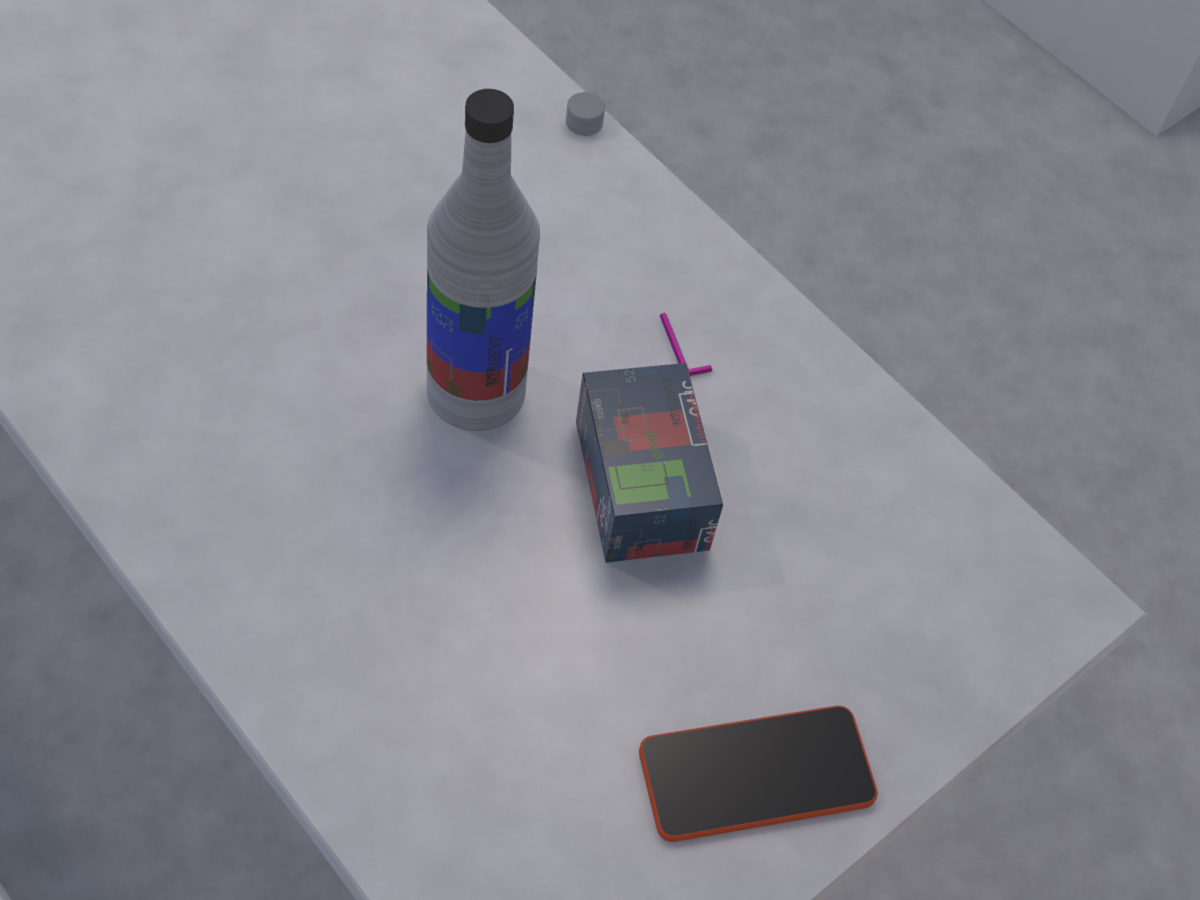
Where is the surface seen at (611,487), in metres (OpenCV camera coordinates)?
(0.008, 0.026, 1.132)

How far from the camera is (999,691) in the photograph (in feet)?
3.756

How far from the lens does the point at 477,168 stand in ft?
3.354

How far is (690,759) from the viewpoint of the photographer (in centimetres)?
108.7

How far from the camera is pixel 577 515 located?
3.914ft

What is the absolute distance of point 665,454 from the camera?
1.151 metres

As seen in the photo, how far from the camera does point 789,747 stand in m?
1.098

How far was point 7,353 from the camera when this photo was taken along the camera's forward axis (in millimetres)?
1226

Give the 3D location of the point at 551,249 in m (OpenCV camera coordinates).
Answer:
(-0.040, -0.164, 1.331)

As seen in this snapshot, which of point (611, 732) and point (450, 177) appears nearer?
point (611, 732)

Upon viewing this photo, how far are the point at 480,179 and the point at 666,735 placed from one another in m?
0.389

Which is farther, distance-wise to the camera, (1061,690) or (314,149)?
(314,149)

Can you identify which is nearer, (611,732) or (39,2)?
(611,732)

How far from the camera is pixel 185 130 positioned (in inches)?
53.77

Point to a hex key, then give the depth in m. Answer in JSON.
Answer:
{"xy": [677, 347], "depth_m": 1.280}

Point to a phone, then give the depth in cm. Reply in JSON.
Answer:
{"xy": [756, 773], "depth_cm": 108.5}

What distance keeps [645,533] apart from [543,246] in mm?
302

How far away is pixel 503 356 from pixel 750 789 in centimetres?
34.6

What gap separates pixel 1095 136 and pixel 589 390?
166.7 cm
